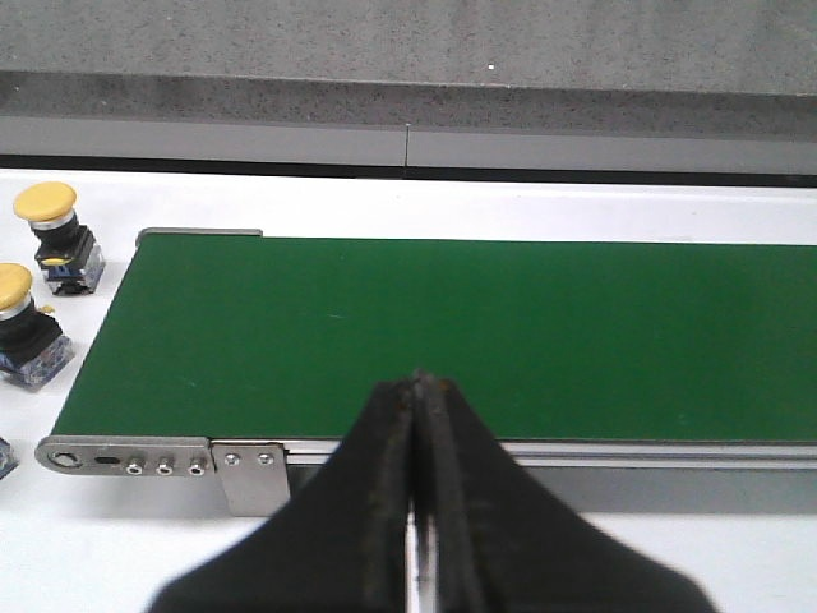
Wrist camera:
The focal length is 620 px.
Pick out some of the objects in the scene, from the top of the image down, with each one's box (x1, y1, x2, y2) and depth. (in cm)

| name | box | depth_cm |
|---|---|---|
| bottle with yellow cap | [14, 181, 105, 295] | 43.4 |
| green metal box | [38, 234, 817, 474] | 34.2 |
| bottle with yellow cap | [0, 263, 74, 388] | 38.3 |
| bottle with yellow cap | [0, 438, 18, 479] | 35.2 |

